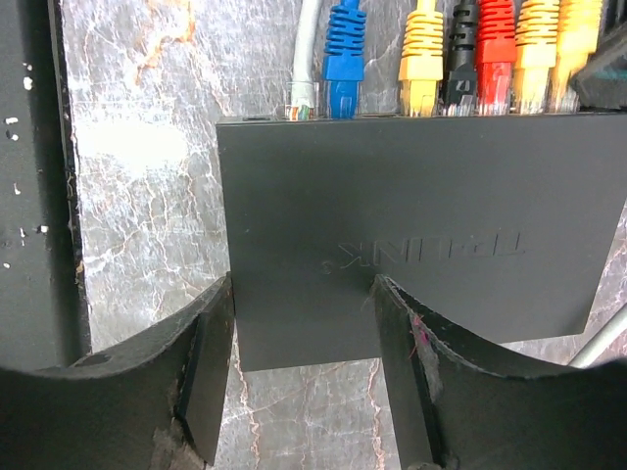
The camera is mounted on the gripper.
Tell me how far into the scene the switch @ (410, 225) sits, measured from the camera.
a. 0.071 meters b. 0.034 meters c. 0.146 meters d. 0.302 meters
c
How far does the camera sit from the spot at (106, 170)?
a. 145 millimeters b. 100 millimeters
a
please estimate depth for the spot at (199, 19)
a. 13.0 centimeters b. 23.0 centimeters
a
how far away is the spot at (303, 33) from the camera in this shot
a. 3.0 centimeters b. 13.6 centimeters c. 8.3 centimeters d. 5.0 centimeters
b
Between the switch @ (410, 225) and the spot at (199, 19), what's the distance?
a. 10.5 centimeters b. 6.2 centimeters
a
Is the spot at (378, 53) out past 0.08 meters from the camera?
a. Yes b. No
a
